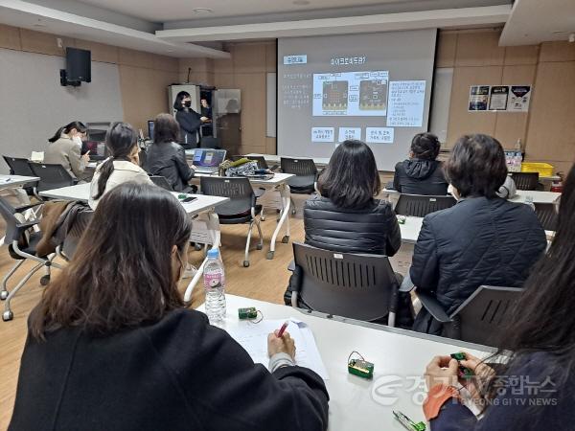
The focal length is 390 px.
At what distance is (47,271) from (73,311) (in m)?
3.26

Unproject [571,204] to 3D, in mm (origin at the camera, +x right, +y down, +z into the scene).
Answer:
(483, -19, 669)

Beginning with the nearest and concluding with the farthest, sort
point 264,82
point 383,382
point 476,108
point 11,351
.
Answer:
point 383,382 < point 11,351 < point 476,108 < point 264,82

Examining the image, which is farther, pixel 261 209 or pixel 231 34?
pixel 231 34

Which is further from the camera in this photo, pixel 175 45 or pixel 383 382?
pixel 175 45

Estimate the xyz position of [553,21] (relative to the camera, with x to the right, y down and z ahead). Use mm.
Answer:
(3155, -2302, 4668)

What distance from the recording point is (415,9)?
579 centimetres

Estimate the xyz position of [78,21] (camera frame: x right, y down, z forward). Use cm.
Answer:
(-283, -262, 531)

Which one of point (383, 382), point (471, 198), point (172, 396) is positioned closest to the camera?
point (172, 396)

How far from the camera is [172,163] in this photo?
13.5 feet

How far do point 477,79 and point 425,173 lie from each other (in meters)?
3.94

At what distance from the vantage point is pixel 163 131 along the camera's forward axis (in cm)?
405

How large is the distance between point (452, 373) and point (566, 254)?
454 millimetres

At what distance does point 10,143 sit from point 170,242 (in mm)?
6136

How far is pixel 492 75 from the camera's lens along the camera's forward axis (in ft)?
21.4

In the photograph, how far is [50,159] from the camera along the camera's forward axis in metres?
4.81

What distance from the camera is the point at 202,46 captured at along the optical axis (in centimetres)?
764

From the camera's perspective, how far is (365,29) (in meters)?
6.12

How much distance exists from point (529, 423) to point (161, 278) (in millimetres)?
699

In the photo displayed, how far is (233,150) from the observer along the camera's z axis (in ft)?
28.9

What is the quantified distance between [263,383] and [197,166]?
4.79m

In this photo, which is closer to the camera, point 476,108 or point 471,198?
point 471,198

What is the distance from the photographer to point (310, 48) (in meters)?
7.08
